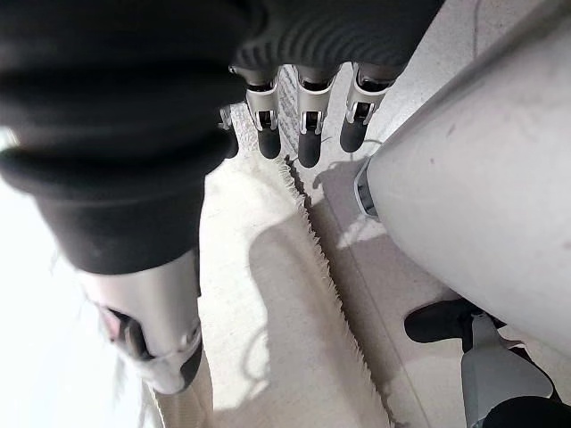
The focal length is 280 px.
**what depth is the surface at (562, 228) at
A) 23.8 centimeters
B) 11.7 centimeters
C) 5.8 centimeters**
B

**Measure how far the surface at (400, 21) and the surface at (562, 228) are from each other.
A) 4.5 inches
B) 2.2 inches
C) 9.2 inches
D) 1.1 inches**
A

